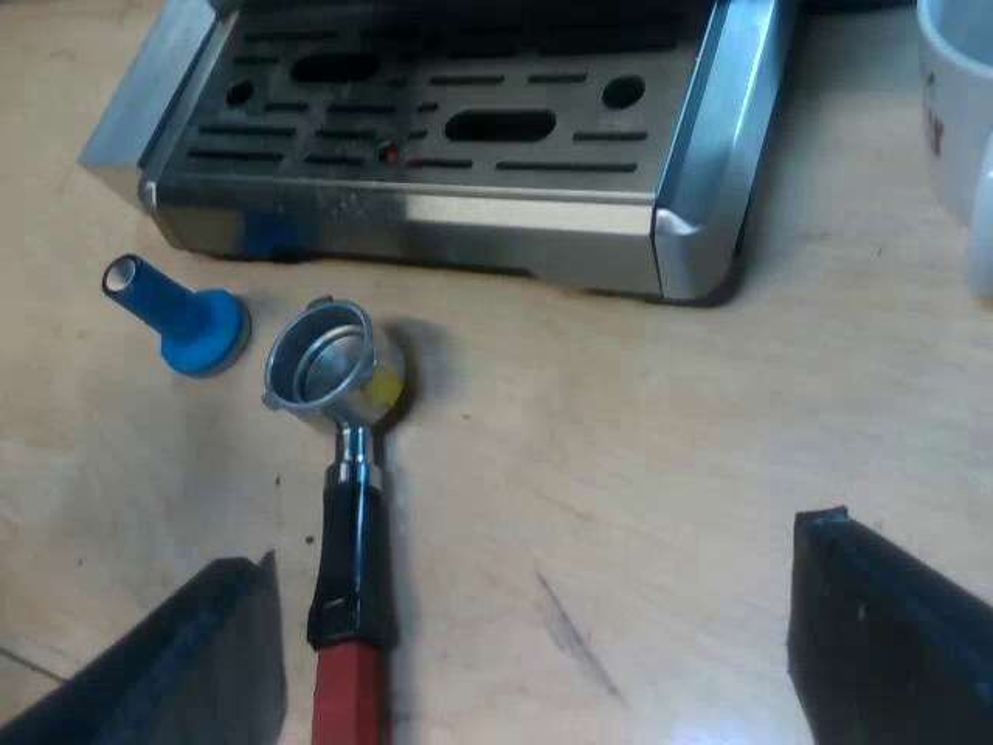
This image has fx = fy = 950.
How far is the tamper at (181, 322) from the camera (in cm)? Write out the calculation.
Physical size ≈ 7.4 cm
Opposite edges: (104, 292), (244, 348)
Size in the image = √((244 − 104)² + (348 − 292)²) = 151 px
Depth = focal length × physical size ÷ size in the image = 950 × 7.4 ÷ 151 = 46.6 cm
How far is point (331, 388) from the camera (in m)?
0.454
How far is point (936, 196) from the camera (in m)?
0.399
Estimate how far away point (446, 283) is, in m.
0.479
